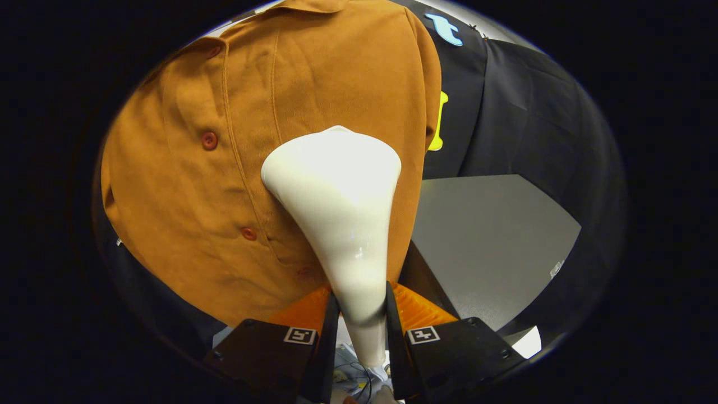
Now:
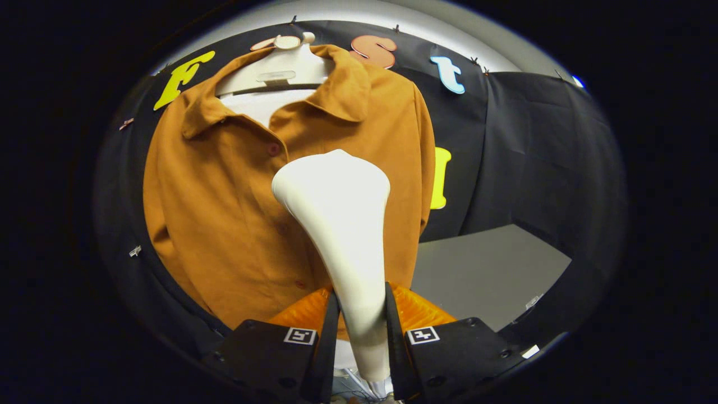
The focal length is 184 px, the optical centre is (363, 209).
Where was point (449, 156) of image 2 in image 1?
[445, 98]
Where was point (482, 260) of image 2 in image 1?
[490, 207]
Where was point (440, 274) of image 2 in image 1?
[444, 218]
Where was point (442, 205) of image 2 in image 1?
[438, 147]
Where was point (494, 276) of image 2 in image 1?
[506, 227]
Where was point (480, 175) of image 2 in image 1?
[478, 123]
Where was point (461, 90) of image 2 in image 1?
[459, 43]
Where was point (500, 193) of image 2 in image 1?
[499, 144]
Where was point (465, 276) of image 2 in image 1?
[474, 224]
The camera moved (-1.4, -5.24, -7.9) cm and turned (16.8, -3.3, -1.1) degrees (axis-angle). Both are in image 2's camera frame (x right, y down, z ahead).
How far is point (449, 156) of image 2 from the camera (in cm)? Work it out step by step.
In image 1: (445, 98)
Lens distortion: too large to triangulate
Depth by eye ≈ 76.3 cm
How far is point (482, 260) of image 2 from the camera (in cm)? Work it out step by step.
In image 1: (490, 207)
Lens distortion: too large to triangulate
Depth by eye ≈ 35.2 cm
